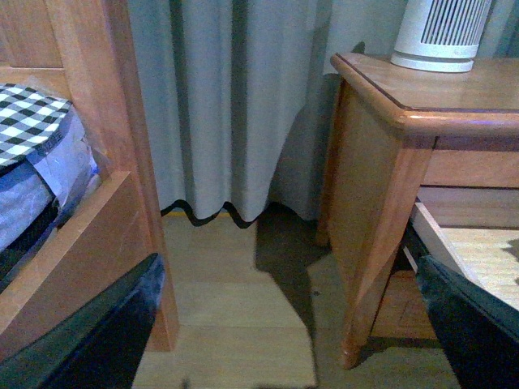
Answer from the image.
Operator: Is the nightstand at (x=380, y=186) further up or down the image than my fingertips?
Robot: The nightstand at (x=380, y=186) is further up in the image.
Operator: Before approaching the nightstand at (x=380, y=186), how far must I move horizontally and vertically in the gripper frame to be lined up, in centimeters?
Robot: Move the gripper 14.7cm right and 12.4cm down.
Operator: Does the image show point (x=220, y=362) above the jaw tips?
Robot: No.
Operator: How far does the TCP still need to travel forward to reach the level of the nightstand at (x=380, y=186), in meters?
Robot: Roughly 0.289m ahead of the tips.
